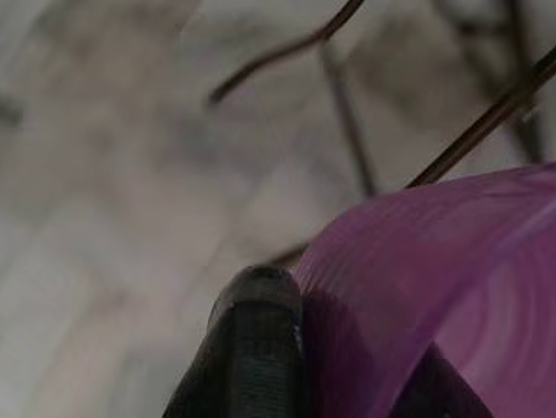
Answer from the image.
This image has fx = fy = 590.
Q: How far away from the viewer does the spot at 150,294 sit?
A: 0.862 m
Q: Relative to the camera, is the purple cup @ 543,375 farther off than the spot at 45,197?
A: no
Q: How far are the spot at 467,407 and the purple cup @ 543,375 from each other?
A: 0.082 m
Q: Is the spot at 201,129 further back in the scene than the spot at 195,275?
A: yes
Q: Need depth of the spot at 282,386 from the camera.
A: 0.061 m
Q: How far back is the spot at 188,130 relative to the spot at 467,407, as seen by the camera?
A: 0.975 m
